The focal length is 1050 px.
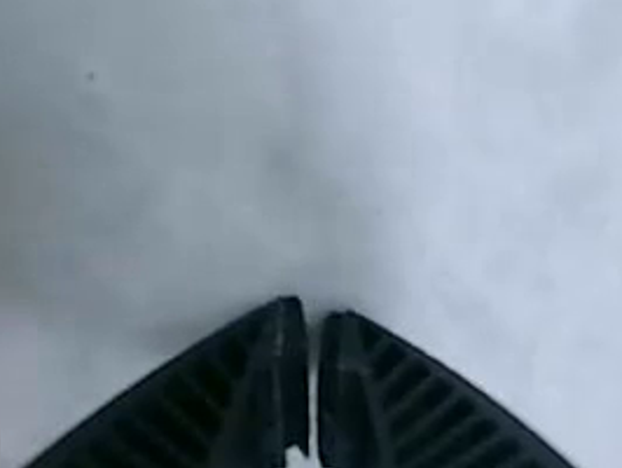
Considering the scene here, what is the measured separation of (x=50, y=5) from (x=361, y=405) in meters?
0.054

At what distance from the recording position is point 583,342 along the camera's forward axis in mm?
133

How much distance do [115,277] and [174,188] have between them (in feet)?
0.049

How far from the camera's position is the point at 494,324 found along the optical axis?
13.2 cm

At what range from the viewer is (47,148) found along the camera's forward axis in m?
0.122

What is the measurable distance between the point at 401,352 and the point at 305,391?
0.013 metres

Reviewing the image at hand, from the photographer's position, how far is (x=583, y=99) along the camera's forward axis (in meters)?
0.116

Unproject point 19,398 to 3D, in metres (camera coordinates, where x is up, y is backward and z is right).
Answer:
(-0.022, -0.141, -0.038)

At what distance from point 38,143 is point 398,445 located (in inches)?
2.10

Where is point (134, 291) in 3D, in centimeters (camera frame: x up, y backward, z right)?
(-0.7, -13.2, -2.2)

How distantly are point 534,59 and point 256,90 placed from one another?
0.101 ft

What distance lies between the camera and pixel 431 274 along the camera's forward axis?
129 mm

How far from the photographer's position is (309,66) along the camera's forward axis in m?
0.115

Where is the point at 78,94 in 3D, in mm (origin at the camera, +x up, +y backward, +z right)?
(16, -119, -26)

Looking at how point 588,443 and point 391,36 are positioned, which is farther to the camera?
point 588,443

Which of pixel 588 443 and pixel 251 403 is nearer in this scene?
pixel 251 403

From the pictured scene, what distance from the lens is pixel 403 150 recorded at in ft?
0.394

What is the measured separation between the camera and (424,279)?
0.129 m

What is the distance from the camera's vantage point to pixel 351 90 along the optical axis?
0.117m

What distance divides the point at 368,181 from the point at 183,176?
0.021 metres
